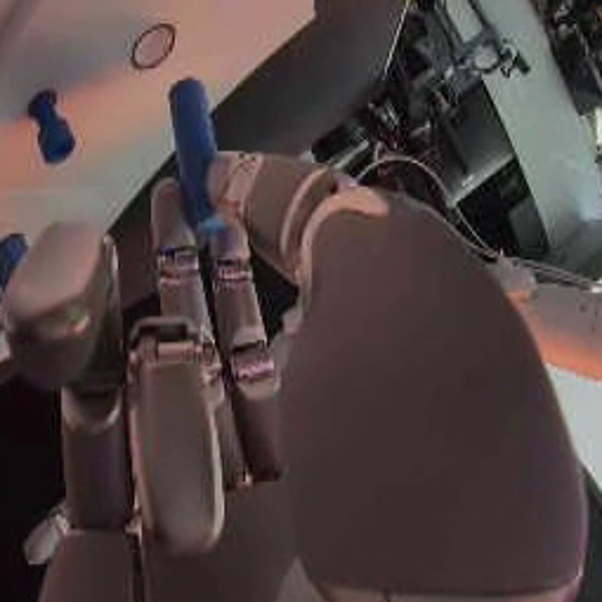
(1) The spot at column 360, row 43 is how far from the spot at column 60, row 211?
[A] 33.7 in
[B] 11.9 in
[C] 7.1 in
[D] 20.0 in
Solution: [B]
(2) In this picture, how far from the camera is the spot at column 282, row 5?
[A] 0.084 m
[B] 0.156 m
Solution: [B]
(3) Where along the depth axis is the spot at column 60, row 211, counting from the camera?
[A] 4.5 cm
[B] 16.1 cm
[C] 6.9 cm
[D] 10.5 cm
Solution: [B]
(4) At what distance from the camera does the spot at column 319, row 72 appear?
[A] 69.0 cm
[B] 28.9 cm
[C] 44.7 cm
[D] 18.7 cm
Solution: [B]
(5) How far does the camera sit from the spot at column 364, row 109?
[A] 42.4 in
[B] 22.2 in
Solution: [B]
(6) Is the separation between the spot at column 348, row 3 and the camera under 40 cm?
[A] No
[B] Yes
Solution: [B]
